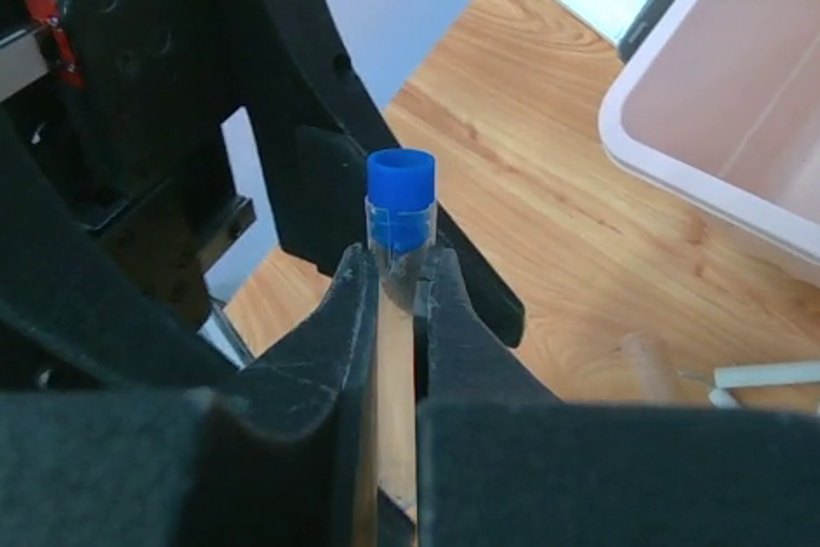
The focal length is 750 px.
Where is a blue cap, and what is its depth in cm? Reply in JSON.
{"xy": [400, 167], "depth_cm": 13.6}
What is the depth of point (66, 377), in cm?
14.0
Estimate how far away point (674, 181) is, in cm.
31.7
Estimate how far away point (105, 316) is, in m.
0.129
